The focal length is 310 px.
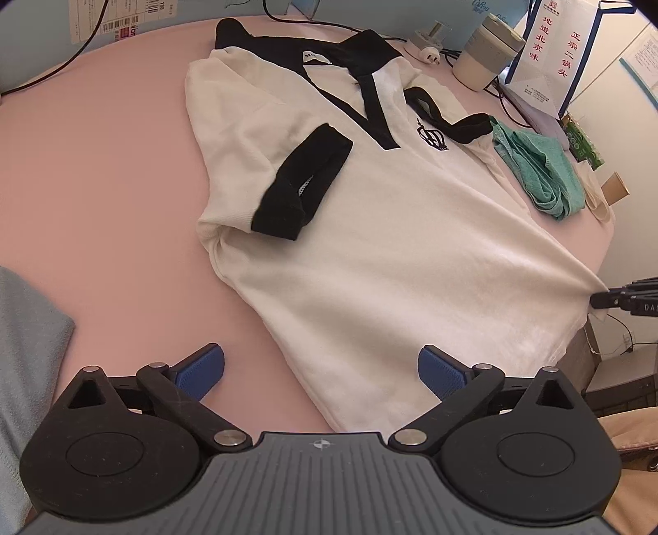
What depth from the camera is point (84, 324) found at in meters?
0.13

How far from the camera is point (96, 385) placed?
0.231 ft

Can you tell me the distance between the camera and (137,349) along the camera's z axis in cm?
13.8

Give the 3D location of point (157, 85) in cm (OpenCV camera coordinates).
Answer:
(-14.5, -16.8, 20.8)

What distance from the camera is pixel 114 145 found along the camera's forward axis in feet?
0.57

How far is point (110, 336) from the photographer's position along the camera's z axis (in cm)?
13.5

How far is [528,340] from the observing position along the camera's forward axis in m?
0.19

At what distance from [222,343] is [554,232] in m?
0.43

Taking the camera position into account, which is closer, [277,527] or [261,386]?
[277,527]

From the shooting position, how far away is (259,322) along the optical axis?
167 millimetres

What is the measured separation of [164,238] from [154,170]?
55 millimetres

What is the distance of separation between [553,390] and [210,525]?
9.4cm

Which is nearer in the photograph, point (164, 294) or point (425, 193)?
point (164, 294)

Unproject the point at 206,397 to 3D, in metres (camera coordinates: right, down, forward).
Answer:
(-0.058, 0.063, 0.142)

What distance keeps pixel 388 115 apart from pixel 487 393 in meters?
0.27

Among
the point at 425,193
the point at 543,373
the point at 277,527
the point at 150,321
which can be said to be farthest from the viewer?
the point at 425,193

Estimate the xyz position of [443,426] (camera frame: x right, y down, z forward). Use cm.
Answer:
(2.9, 3.6, 6.2)

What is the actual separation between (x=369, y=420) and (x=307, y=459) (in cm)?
10.8

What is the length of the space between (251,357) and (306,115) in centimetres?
17.3

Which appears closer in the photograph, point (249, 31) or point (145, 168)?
point (145, 168)

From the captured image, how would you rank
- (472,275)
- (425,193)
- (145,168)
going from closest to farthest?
(145,168)
(472,275)
(425,193)

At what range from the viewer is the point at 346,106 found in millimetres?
253

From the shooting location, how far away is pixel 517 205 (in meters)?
0.29
